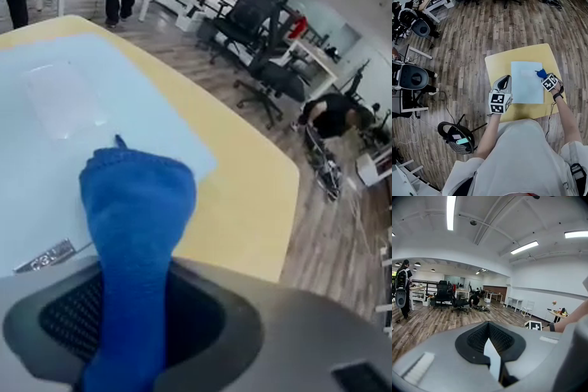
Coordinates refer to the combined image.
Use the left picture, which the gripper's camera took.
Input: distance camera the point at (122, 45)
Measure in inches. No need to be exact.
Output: It's about 11 inches away.
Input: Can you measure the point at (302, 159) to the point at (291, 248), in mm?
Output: Roughly 1044 millimeters.
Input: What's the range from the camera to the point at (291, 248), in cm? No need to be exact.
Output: 144 centimeters.
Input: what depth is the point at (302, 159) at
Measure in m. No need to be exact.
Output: Around 2.02 meters.
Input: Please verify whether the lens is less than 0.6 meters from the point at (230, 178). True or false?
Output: true
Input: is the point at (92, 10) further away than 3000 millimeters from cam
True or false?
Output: false
